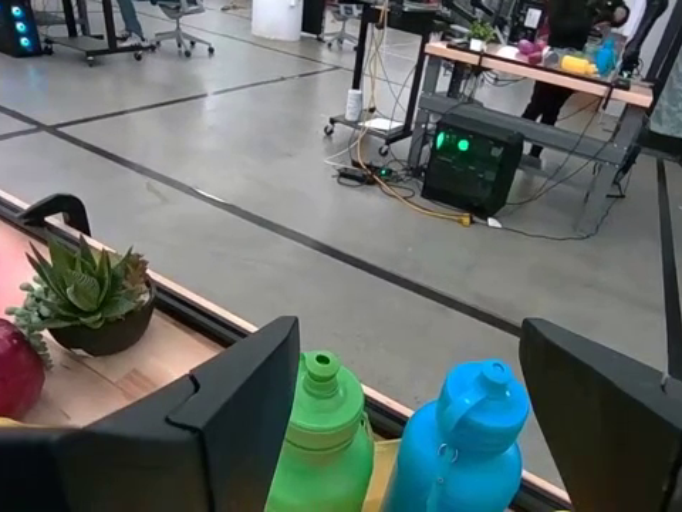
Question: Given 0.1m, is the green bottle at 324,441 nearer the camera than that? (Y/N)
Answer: N

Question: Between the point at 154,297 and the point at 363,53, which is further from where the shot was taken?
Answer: point at 363,53

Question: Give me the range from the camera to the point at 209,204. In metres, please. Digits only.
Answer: 2.49

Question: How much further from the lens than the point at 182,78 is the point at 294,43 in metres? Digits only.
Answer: 2.00

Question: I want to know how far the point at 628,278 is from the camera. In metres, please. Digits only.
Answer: 2.43

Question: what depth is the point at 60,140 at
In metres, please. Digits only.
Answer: 2.89

